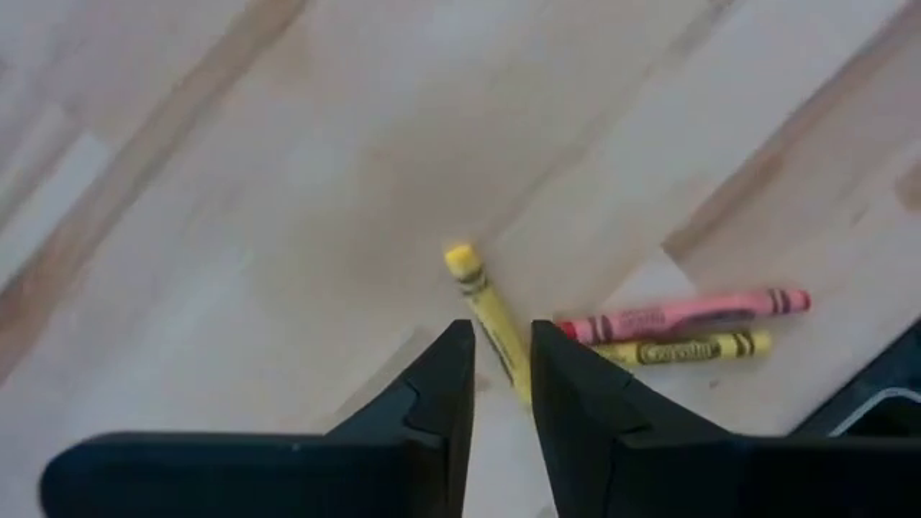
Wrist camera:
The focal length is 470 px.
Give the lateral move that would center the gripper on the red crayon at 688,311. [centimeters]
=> right 6.3
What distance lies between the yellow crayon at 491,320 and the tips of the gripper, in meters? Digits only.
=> 0.036
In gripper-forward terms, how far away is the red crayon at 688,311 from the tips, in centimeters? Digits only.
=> 4.1
